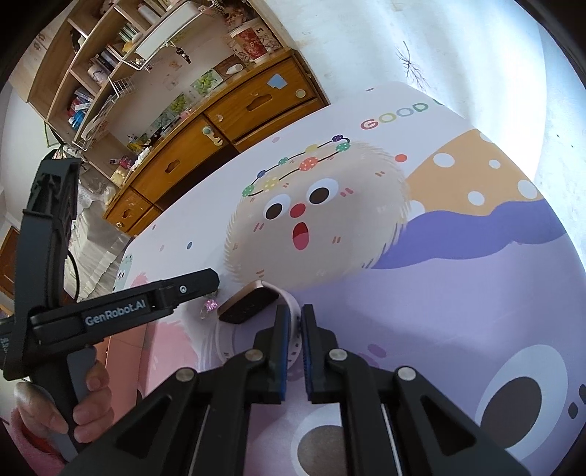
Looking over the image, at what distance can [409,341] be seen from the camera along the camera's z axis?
0.099 m

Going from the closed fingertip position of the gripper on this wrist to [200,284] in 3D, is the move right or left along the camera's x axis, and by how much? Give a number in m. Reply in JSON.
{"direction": "left", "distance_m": 0.069}

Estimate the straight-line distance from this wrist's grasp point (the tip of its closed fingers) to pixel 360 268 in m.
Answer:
0.048

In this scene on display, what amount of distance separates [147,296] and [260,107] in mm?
701

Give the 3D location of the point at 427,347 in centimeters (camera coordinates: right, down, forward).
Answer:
(6.8, 4.8, 9.2)

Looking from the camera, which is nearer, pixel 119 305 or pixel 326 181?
pixel 119 305

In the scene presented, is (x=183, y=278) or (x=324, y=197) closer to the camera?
(x=183, y=278)

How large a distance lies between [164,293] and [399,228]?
0.142 metres

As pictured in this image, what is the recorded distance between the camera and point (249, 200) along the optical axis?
0.769 feet

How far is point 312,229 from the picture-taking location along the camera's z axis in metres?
0.169

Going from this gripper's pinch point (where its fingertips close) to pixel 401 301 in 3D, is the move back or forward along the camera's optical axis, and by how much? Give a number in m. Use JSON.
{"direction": "back", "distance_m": 0.018}

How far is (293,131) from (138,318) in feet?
0.901

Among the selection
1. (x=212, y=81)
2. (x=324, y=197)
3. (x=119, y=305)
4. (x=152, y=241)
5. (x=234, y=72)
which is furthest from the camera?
(x=212, y=81)

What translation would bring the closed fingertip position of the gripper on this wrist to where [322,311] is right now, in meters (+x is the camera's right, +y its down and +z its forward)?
(0.016, -0.001, 0.004)

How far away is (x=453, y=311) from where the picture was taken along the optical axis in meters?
0.093

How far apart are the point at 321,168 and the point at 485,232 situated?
0.152 metres

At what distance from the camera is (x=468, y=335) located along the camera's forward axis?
8.2 centimetres

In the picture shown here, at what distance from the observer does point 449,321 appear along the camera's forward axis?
9.2 cm

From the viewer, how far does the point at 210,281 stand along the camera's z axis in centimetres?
16.2

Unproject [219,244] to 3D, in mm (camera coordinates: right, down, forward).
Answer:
(-77, -8, 223)

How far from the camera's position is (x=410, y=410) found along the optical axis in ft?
0.157

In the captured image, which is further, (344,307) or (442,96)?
(442,96)

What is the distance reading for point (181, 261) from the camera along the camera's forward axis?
0.253 meters

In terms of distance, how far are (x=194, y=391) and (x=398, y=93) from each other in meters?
0.330

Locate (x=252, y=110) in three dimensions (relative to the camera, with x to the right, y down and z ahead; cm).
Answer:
(-13.4, -45.4, 60.8)

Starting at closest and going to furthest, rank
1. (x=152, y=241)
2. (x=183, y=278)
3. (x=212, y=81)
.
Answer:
1. (x=183, y=278)
2. (x=152, y=241)
3. (x=212, y=81)

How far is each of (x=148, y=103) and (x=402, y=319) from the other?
1.493m
